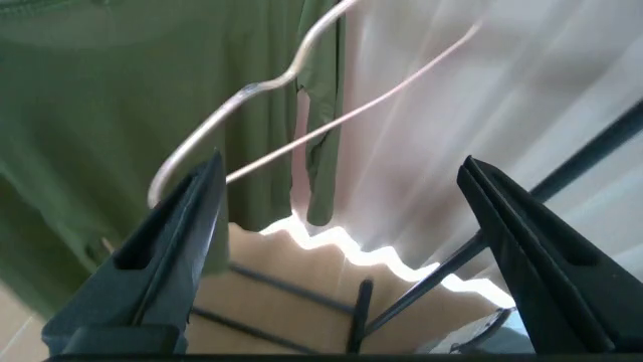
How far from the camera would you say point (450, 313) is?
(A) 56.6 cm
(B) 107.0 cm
(B) 107.0 cm
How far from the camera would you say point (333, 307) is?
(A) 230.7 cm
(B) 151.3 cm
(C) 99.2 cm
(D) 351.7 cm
(C) 99.2 cm
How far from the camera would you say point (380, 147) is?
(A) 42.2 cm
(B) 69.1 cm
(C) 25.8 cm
(B) 69.1 cm
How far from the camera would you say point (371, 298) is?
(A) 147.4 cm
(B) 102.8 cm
(B) 102.8 cm
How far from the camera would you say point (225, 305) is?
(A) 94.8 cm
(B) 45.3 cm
(A) 94.8 cm
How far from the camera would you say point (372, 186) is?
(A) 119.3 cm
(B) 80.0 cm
(B) 80.0 cm
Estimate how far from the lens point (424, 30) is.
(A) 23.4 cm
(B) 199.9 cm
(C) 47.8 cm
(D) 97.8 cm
(C) 47.8 cm
